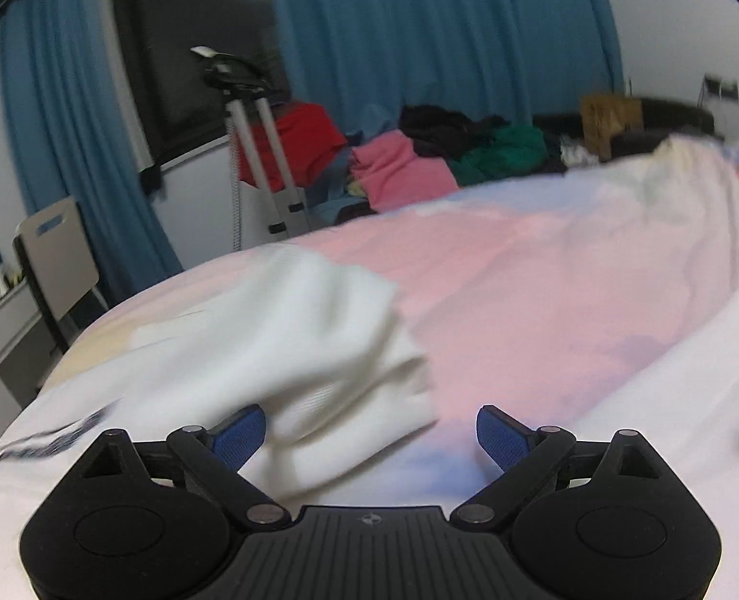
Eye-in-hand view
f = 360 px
Q1. Where along the depth axis is point <240, 55>, counting from the camera?
Options: 134 cm | 72 cm
A1. 134 cm

Q2. What depth does the camera see point <618, 90> at?
Options: 91 cm | 210 cm | 321 cm | 138 cm
A2. 138 cm

Q3. How much is the distance from point <240, 55> to point <341, 172>?
Options: 83 cm | 139 cm
A3. 83 cm

Q4. Which is nearer to the camera, would you say: point <341, 172> or point <387, 233>?
Options: point <341, 172> | point <387, 233>
A4. point <387, 233>

